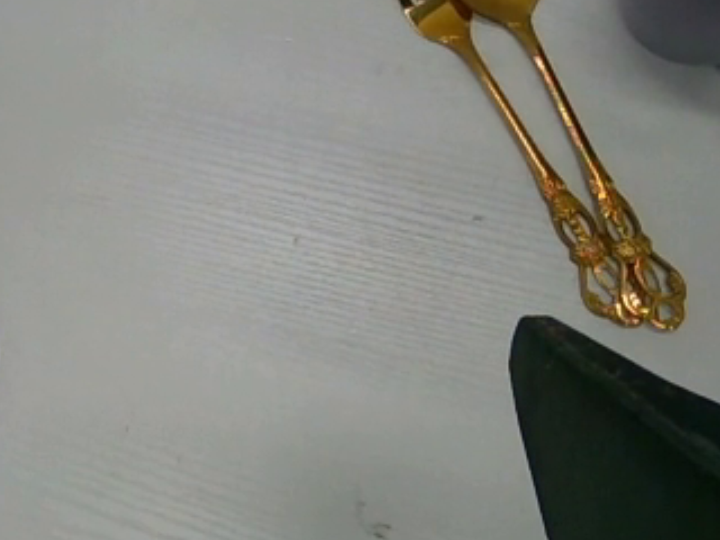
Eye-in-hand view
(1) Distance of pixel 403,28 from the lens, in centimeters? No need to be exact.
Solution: approximately 37cm
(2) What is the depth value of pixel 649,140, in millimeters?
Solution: approximately 367mm
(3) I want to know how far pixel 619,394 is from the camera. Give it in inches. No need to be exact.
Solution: approximately 4in
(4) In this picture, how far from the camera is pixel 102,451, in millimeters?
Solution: approximately 353mm
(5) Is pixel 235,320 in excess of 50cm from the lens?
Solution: no
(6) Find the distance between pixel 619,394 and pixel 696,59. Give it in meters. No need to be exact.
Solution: approximately 0.28m
